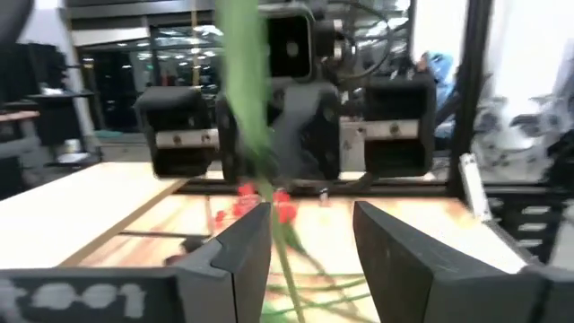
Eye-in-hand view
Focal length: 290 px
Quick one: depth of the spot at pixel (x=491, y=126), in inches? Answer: 139.3 in.
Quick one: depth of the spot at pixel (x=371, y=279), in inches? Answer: 3.5 in.
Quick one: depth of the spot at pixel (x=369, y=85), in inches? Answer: 7.0 in.
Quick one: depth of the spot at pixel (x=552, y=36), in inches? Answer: 128.0 in.
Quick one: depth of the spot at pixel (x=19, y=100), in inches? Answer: 124.0 in.
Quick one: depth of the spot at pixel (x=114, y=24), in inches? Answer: 185.5 in.
